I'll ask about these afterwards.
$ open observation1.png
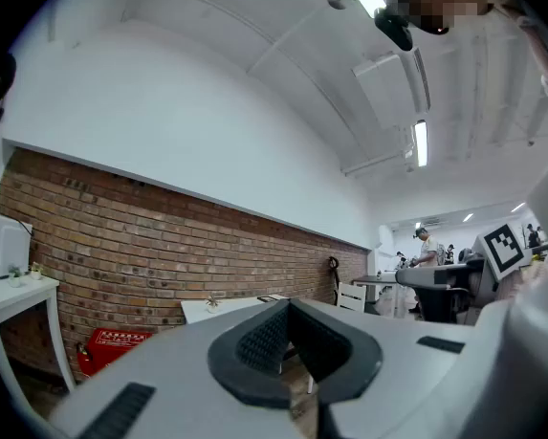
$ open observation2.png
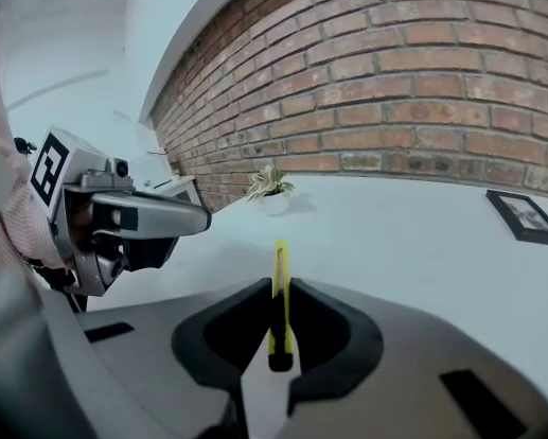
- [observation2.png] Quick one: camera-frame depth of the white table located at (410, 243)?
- 0.15 m.
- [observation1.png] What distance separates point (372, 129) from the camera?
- 1.97 m.
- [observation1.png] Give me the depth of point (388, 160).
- 1.92 m.
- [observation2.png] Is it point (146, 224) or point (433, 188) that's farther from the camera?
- Point (433, 188).
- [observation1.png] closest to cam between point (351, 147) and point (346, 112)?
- Point (346, 112).
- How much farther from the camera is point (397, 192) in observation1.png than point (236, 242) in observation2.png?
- 2.72 m.
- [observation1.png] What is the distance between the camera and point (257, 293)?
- 1.12 m.
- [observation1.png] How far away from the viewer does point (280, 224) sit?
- 1.44 m.
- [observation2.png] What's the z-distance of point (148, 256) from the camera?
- 0.15 m.
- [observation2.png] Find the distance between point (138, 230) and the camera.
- 0.11 m.
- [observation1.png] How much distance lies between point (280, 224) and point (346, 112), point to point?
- 2.07 m.
